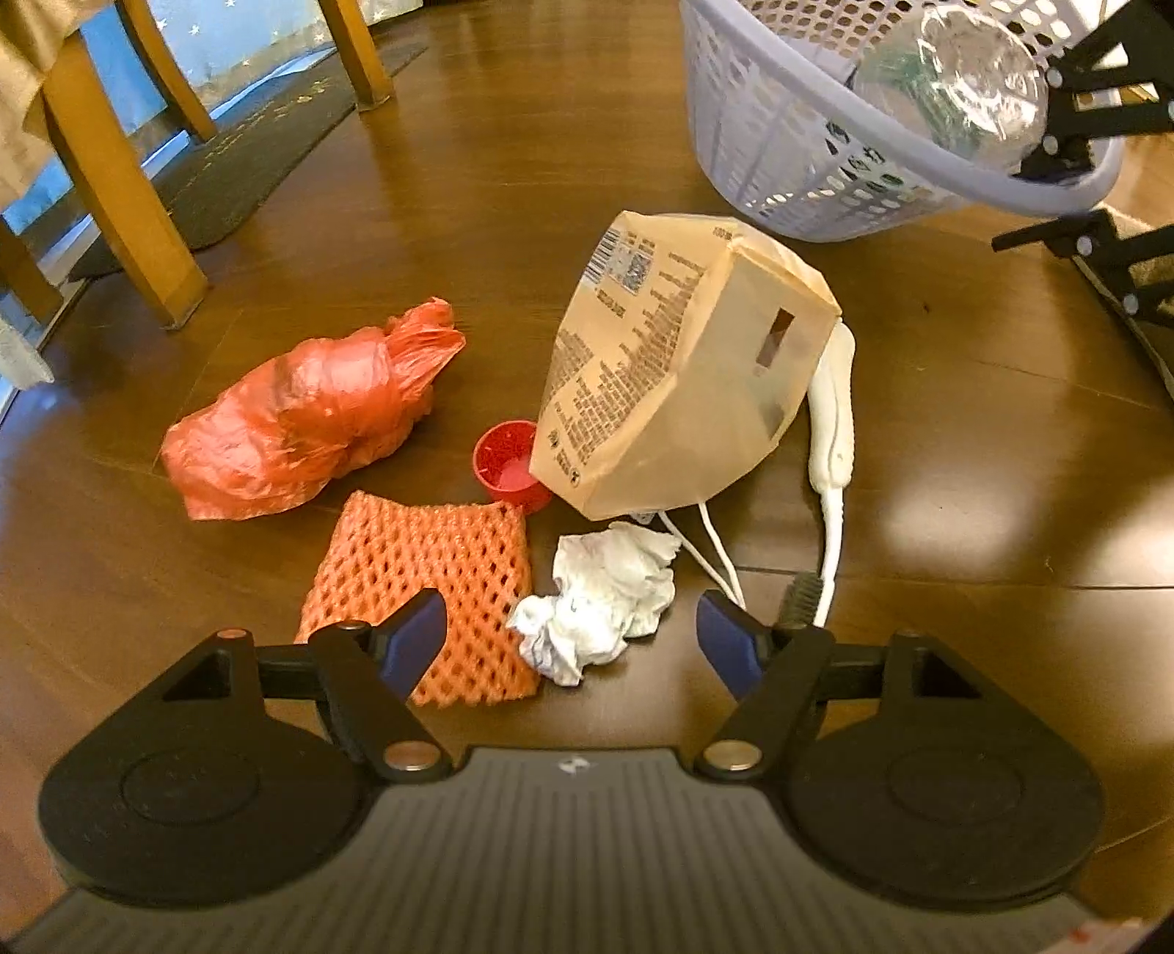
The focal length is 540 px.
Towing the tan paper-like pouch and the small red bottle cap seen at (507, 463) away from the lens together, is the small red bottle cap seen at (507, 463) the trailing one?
no

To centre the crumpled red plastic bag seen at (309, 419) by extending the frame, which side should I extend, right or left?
left

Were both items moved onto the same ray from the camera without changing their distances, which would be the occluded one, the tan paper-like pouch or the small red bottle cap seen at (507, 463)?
the small red bottle cap

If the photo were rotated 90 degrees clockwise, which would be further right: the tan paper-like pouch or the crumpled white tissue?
the tan paper-like pouch

